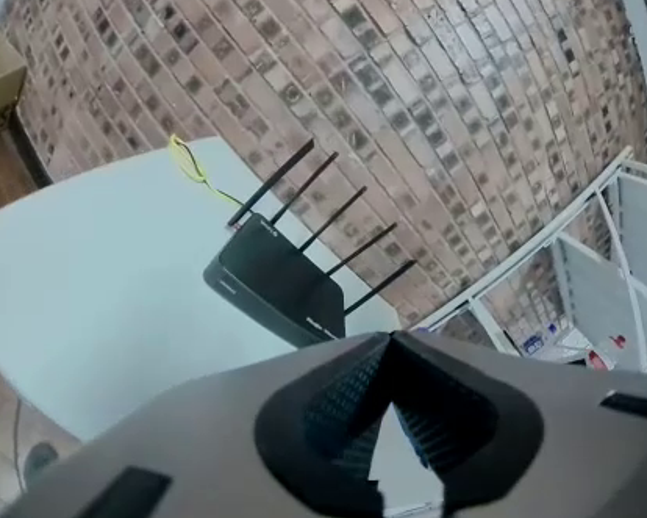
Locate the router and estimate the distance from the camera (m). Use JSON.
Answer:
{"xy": [274, 280], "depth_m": 0.390}

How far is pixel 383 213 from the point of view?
2.265ft

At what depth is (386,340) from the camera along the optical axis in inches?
3.98

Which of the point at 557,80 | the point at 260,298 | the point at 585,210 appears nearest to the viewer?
the point at 260,298

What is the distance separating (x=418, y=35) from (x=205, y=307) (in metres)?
0.748

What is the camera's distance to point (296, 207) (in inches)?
27.38

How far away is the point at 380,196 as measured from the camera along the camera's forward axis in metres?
0.662

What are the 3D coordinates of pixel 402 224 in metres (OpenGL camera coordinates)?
(0.245, 0.105, -0.708)

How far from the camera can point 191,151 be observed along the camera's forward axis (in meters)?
0.462

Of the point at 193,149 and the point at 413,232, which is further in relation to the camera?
the point at 413,232

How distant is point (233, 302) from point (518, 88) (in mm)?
912

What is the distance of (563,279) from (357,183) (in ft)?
3.622

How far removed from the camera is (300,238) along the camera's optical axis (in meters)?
0.656

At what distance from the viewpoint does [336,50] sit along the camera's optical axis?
1.506 ft

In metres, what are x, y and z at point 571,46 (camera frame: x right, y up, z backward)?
(0.802, 0.711, -0.297)

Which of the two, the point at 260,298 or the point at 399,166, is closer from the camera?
the point at 260,298

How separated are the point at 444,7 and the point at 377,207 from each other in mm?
624

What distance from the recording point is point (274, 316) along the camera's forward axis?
1.193 feet
